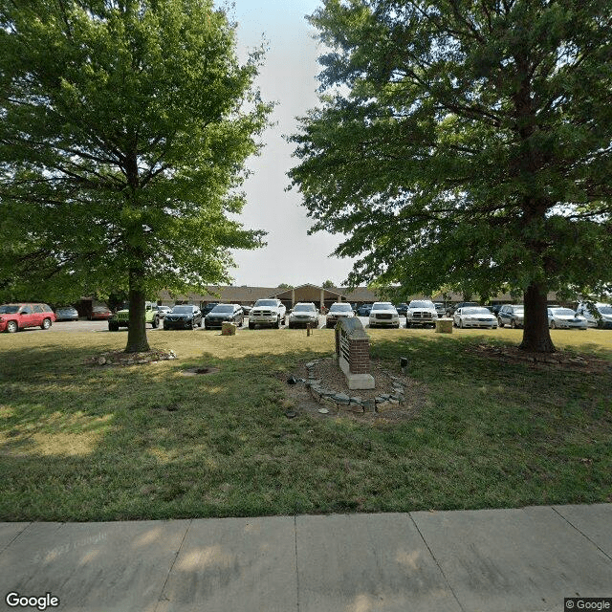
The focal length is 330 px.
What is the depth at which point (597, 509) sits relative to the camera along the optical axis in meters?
3.50

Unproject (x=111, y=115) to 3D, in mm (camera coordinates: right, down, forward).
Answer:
(-4587, -4496, 7797)

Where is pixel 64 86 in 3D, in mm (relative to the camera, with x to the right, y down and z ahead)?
(-5295, -4812, 7254)

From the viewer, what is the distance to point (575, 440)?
5047mm

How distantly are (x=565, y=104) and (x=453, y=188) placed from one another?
337cm

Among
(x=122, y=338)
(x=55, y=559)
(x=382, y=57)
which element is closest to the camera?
(x=55, y=559)

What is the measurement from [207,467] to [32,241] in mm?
8819

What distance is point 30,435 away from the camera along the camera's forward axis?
520cm

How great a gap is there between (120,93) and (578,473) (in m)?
11.2

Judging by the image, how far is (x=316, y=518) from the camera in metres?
3.32

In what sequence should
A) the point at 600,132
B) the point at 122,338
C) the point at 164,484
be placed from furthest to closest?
the point at 122,338 → the point at 600,132 → the point at 164,484

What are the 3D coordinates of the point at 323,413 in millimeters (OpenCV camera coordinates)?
(315, 1917, 5895)

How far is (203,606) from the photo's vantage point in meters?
2.37

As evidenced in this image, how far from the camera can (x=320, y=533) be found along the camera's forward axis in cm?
312

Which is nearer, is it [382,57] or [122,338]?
[382,57]

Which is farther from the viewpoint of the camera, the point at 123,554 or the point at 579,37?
the point at 579,37

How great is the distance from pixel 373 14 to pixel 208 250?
7.53 meters

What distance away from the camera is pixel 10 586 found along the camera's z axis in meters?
2.54

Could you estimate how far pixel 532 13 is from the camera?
6824 millimetres

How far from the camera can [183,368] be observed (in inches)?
369

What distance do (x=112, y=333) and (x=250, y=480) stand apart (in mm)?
18114

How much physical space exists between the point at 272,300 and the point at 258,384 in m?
15.2

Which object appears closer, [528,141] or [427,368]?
[528,141]
